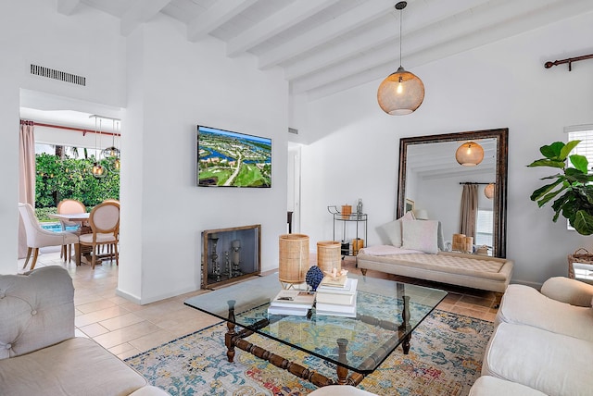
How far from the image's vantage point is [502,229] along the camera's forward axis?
4320mm

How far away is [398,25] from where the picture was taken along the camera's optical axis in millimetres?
3869

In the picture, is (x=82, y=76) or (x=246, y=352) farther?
(x=82, y=76)

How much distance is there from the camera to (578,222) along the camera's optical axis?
3.25 m

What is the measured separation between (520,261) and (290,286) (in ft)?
11.5

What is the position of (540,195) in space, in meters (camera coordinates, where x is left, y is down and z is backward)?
(-2.67, -0.03, -3.60)

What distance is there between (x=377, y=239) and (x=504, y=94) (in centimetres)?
274

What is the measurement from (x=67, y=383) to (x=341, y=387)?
1.06 meters

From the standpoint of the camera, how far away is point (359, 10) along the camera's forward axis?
3.58m

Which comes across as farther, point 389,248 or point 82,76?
point 389,248

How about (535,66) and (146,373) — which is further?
(535,66)

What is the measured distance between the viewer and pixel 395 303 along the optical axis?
2303 mm

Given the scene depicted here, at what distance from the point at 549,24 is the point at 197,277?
17.6ft

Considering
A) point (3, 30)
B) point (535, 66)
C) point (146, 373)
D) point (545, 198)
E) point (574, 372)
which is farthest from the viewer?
point (535, 66)

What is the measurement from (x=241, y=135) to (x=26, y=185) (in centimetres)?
447

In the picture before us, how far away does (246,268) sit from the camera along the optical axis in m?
4.59

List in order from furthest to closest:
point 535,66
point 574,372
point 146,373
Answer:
point 535,66 > point 146,373 > point 574,372

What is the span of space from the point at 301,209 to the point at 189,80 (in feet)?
11.1

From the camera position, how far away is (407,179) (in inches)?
202

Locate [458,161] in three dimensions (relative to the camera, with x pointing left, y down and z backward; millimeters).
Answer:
(-2291, -519, -4664)

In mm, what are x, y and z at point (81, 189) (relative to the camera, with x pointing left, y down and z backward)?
(4756, -194, -7266)

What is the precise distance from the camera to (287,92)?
17.1 feet

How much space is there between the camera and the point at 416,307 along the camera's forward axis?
2.25 m
